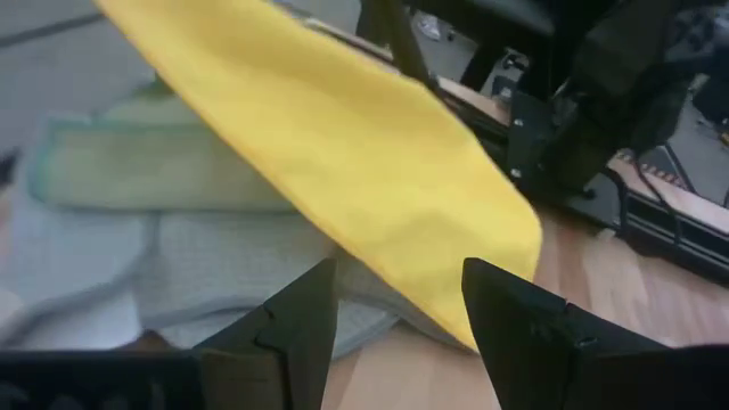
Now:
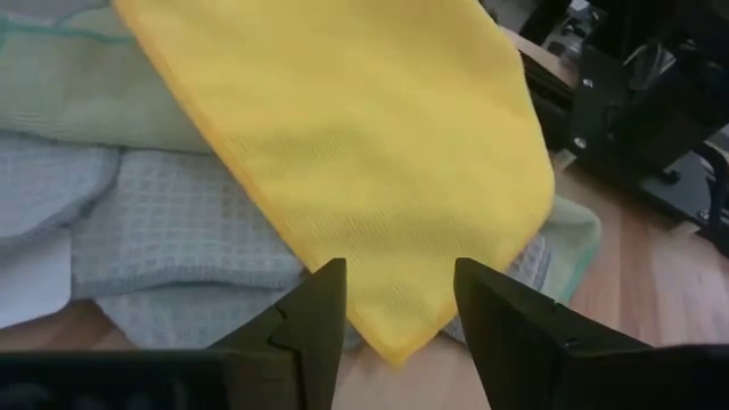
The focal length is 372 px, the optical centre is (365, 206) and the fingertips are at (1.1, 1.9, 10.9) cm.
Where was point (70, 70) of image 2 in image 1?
[114, 155]
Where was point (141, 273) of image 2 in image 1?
[192, 306]
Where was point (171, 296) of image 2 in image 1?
[216, 321]
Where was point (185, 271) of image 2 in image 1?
[226, 301]
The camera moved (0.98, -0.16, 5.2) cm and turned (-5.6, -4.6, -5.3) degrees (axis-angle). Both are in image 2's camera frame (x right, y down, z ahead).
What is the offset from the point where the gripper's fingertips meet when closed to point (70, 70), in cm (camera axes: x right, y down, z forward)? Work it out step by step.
Same point in image 1: (114, 155)
Lens distortion: small
Corrected for the turn = (114, 155) rotated by (5.6, 4.6, 5.3) degrees = (158, 100)
Shift in x = 158 − 70 = 88 px
Pixels from centre = 158 − 365 = -207 px
Depth = (focal length × move right − pixels from centre × move ahead) / shift = (372 × 0.98 − (-207) × 5.2) / 88 = (364.56 − (-1076.4)) / 88 = 1440.96 / 88 = 16.4 cm
Right of the camera ≈ -13.2 cm
Down from the camera ≈ -6.1 cm
From the fingertips = (right, down, depth) − fingertips = (-13.2, -6.1, 16.4) − (1.1, 1.9, 10.9) = (-14.3, -8.0, 5.5) cm
Would the fingertips close on that exact spot? no
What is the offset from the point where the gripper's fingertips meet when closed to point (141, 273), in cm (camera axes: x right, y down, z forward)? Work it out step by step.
Same point in image 1: (192, 306)
Lens distortion: small
Corrected for the turn = (192, 306) rotated by (5.6, 4.6, 5.3) degrees = (224, 251)
Shift in x = 224 − 141 = 83 px
Pixels from centre = 224 − 365 = -141 px
Depth = (focal length × move right − pixels from centre × move ahead) / shift = (372 × 0.98 − (-141) × 5.2) / 83 = (364.56 − (-733.2)) / 83 = 1097.76 / 83 = 13.2 cm
Right of the camera = (x − centre x) × depth / focal length = (141 − 365) × 13.2 / 372 = -7.9 cm
Down from the camera = (y − centre y) × depth / focal length = (273 − 206) × 13.2 / 372 = 2.4 cm
From the fingertips = (right, down, depth) − fingertips = (-7.9, 2.4, 13.2) − (1.1, 1.9, 10.9) = (-9.0, 0.5, 2.3) cm
Would the fingertips close on that exact spot? no
